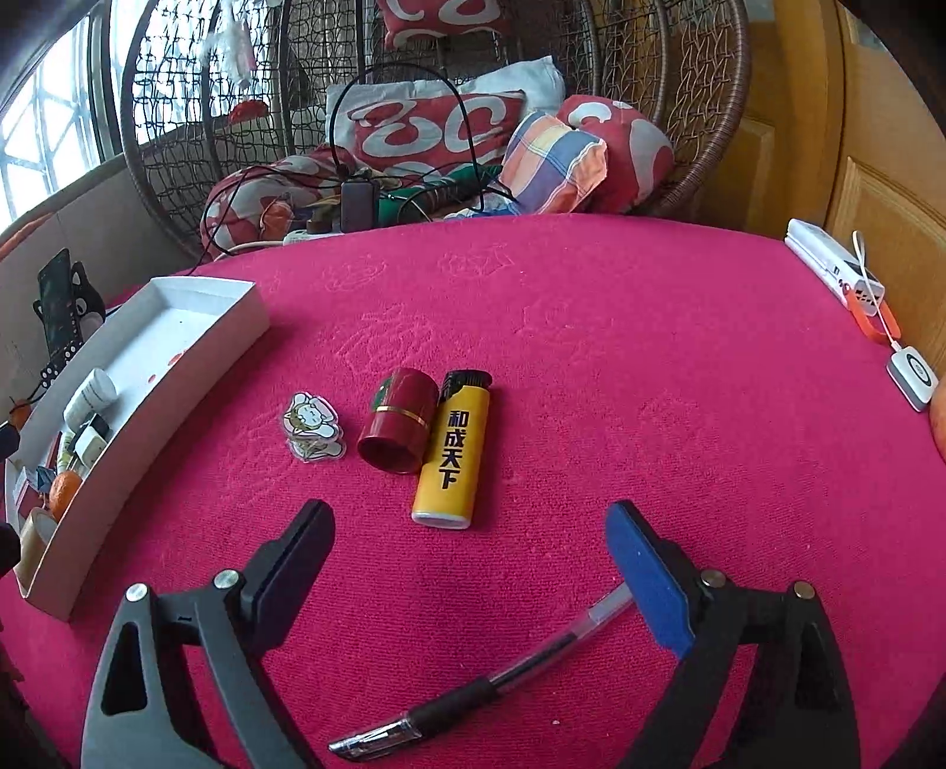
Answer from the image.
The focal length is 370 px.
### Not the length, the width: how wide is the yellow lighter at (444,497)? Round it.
Approx. 2 cm.

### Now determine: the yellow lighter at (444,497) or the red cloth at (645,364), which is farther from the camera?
The red cloth.

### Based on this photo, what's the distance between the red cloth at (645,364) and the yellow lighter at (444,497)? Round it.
Approx. 13 cm.

